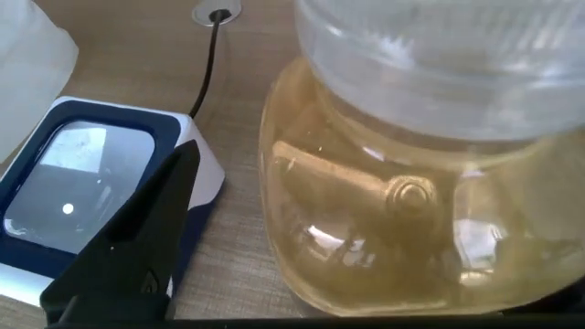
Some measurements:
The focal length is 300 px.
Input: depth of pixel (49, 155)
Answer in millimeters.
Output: Looks like 172 mm.
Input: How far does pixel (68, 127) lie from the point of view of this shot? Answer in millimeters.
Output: I'd say 179 mm.
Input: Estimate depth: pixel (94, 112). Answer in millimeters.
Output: I'd estimate 177 mm.
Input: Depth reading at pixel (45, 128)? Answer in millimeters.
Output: Depth: 178 mm.
